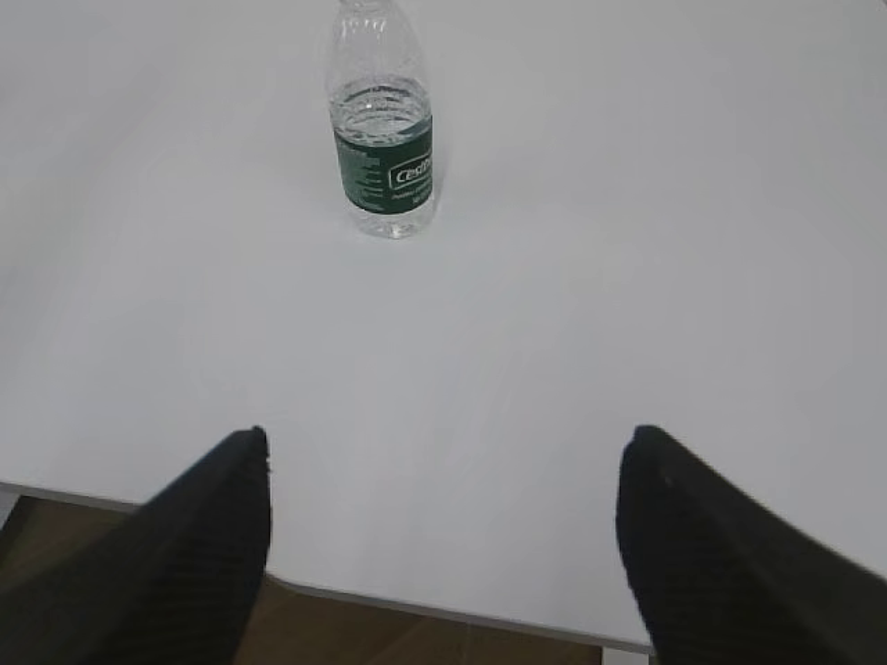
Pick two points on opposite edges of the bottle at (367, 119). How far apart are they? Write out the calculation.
True span ~ 5.9 cm
Edges: (331, 124), (431, 111)
Span in pixels = sqrt((431 - 331)**2 + (124 - 111)**2) = 101 px
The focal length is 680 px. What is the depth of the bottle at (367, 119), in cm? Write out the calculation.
Depth = focal length * true span / span in pixels = 680 * 5.9 / 101 = 39.7 cm
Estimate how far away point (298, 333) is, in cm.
41.2
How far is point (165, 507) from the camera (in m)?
0.09
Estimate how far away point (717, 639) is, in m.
0.08
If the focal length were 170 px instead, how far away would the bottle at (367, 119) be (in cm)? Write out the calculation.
Depth = focal length * true span / span in pixels = 170 * 5.9 / 101 = 9.9 cm
